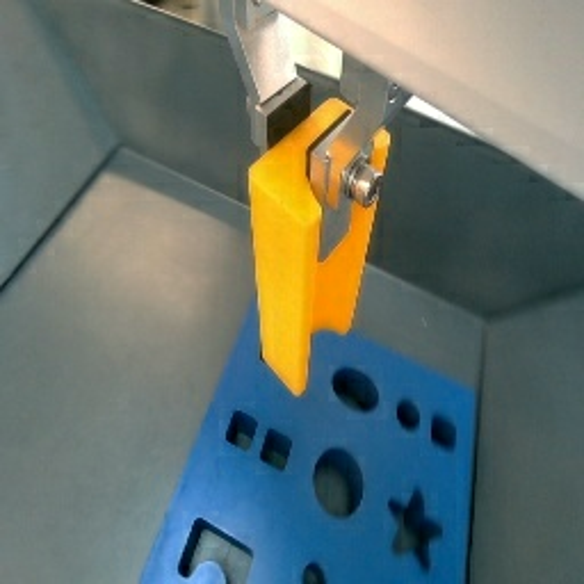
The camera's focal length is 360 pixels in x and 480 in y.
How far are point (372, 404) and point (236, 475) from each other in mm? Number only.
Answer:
141
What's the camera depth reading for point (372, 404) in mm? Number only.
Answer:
347
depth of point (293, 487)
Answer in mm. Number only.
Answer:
293
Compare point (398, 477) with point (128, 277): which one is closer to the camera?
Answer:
point (398, 477)
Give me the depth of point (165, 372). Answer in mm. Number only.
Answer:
378
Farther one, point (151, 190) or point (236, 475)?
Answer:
point (151, 190)
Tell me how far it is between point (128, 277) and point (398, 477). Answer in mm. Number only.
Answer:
337
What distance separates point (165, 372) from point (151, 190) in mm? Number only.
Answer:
210
